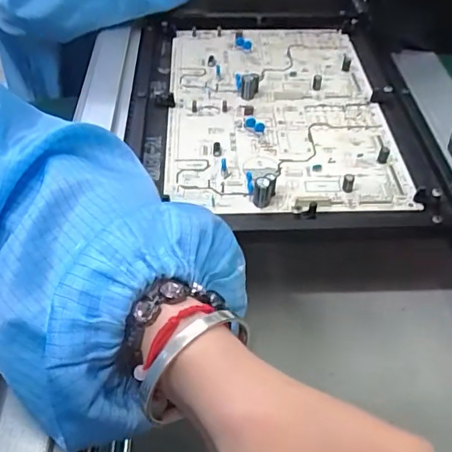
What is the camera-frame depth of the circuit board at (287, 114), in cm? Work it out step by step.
Edges: (162, 187), (415, 187)
Real size across the line of sight ≈ 23.6 cm
Size in pixels = 415 - 162 = 253 px
Focal length ≈ 480 px
Distance from the camera = focal length * real size / size in pixels = 480 * 23.6 / 253 = 44.8 cm
